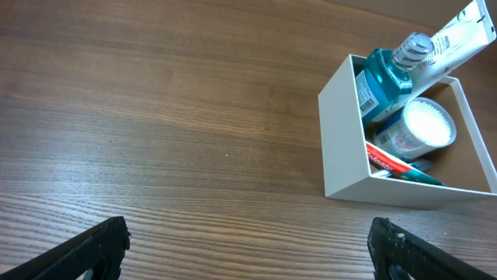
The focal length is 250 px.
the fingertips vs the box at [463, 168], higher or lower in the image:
lower
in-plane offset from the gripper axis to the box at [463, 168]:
301mm right, 116mm down
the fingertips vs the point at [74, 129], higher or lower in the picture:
lower
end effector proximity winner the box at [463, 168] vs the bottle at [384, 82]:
the bottle
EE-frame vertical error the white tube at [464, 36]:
55mm up
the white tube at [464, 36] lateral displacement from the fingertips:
236mm right
